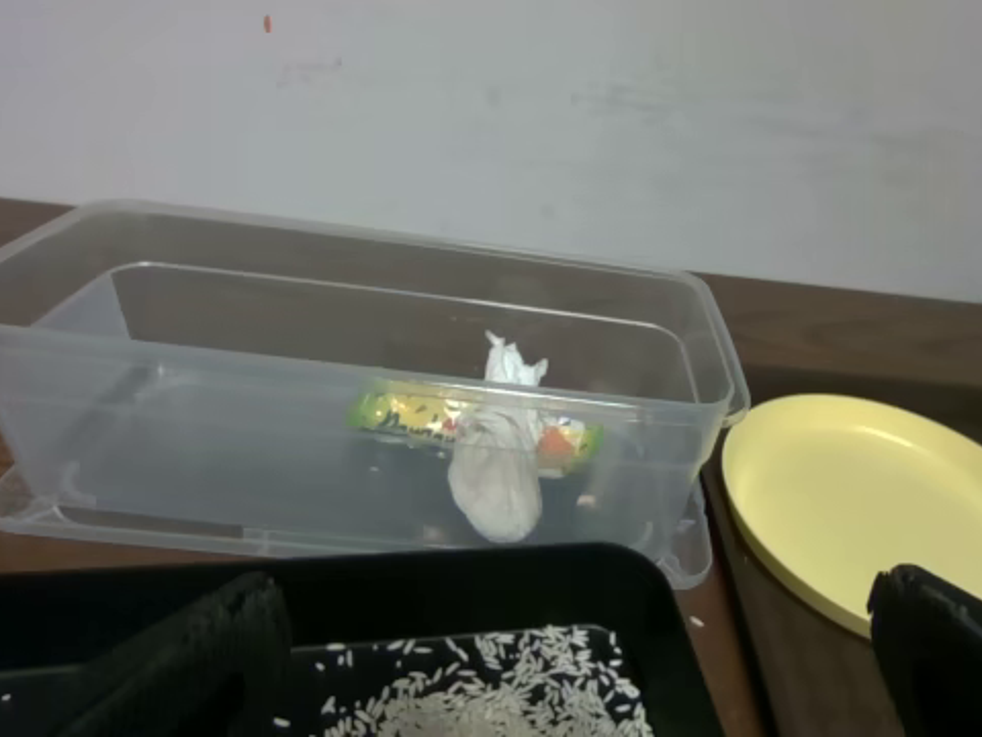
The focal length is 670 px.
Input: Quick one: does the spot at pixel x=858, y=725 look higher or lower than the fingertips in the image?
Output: lower
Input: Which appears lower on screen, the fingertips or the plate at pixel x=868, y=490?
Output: the fingertips
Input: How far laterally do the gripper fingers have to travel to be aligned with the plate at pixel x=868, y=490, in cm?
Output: right: 16.7
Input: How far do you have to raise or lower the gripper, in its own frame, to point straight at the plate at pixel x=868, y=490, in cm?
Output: down: 15.6
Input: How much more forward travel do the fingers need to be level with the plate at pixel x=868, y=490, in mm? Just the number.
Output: 239
